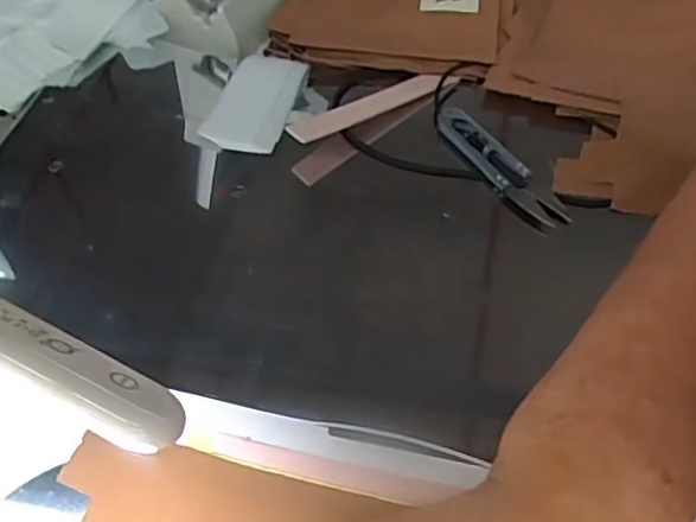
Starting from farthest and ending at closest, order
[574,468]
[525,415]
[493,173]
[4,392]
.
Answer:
[493,173], [525,415], [574,468], [4,392]

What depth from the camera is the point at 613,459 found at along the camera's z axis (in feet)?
0.758

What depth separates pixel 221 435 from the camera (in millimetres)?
317

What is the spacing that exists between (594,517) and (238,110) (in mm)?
324

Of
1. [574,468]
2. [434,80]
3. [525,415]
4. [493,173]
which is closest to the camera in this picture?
[574,468]

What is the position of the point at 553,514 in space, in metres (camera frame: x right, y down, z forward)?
(0.066, 0.081, 0.226)

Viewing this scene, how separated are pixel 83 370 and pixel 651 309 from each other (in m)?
0.199

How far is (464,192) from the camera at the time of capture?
413mm

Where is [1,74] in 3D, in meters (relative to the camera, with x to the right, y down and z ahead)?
(-0.233, -0.126, 0.474)

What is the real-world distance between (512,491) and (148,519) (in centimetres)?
15.2

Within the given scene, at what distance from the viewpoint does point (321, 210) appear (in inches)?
16.66

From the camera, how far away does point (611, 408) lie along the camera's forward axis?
24.1cm

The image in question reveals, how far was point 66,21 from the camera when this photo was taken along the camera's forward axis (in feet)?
1.562

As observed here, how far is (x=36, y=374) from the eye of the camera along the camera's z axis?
197mm

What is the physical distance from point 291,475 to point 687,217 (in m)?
0.197

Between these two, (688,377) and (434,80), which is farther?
(434,80)

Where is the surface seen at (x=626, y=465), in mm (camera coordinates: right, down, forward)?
(91, 67, 230)

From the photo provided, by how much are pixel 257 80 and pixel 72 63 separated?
12.7 cm

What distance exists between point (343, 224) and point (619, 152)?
0.551 ft

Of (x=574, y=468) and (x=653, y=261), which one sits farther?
(x=653, y=261)

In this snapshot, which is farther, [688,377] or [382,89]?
[382,89]

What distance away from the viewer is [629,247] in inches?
14.79

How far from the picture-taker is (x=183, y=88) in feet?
1.781
